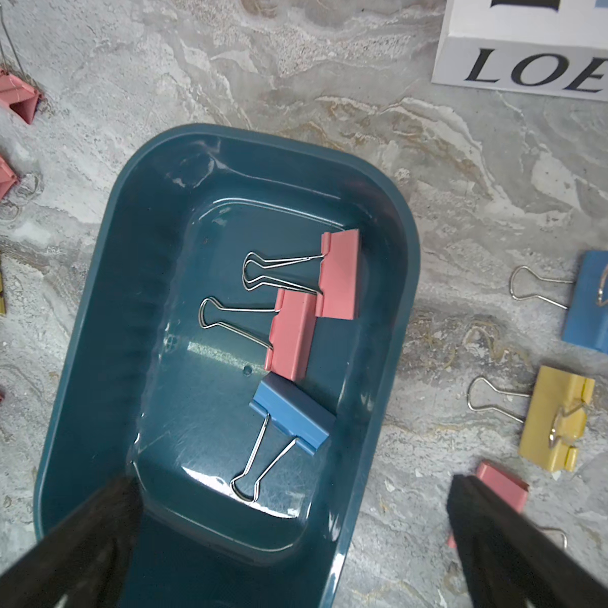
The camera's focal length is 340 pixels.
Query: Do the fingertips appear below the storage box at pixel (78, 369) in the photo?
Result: Yes.
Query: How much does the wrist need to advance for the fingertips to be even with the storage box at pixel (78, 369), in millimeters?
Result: 87 millimeters.
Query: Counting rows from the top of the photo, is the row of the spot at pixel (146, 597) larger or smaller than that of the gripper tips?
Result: Larger.
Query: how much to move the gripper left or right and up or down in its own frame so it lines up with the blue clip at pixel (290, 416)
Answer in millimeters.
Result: 6 millimeters left / 65 millimeters down.
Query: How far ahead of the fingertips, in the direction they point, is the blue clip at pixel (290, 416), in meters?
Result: 0.095 meters.
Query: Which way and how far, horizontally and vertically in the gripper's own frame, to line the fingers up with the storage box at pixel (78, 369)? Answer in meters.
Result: 0.121 meters left / 0.027 meters down.
